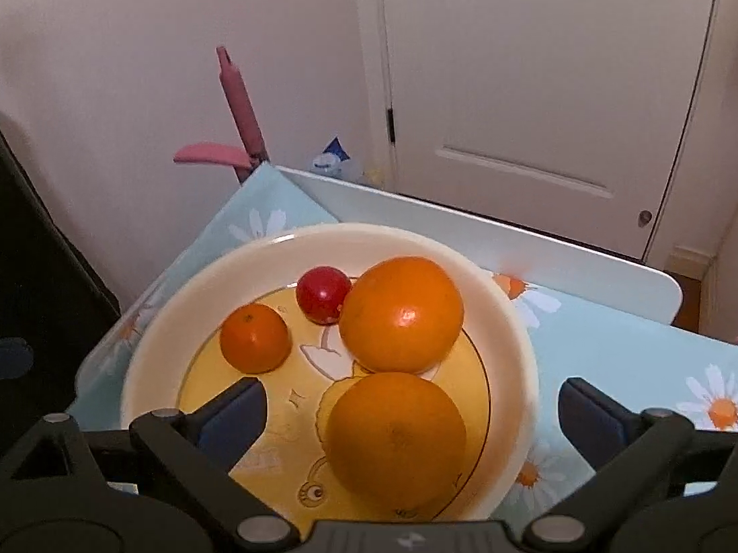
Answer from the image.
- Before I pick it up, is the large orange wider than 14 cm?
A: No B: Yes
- A
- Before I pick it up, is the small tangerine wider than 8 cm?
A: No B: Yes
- A
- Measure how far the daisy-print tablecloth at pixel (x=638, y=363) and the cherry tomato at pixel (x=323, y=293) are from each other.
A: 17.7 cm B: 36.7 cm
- A
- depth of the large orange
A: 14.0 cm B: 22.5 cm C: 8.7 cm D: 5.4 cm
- B
